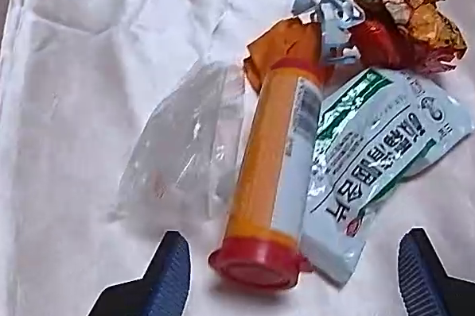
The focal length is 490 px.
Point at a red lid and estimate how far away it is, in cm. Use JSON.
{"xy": [262, 264], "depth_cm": 16.0}
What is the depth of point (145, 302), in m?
0.088
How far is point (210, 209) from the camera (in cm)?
20.7
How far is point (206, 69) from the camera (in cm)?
25.1
